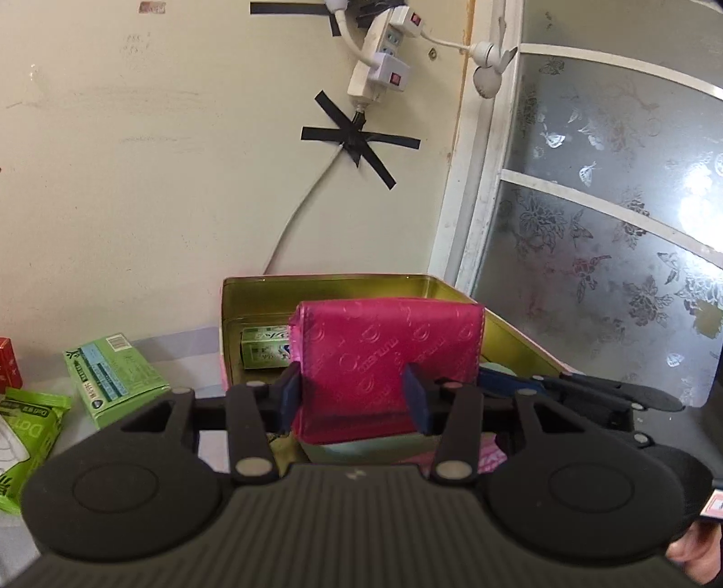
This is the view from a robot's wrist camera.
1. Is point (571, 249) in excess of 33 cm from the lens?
Yep
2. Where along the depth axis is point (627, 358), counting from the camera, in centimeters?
44.5 cm
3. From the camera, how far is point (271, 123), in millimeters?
357 mm
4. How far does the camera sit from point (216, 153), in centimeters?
33.1 cm
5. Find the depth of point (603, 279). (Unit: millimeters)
467 mm
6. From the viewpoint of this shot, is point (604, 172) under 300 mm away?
Nope
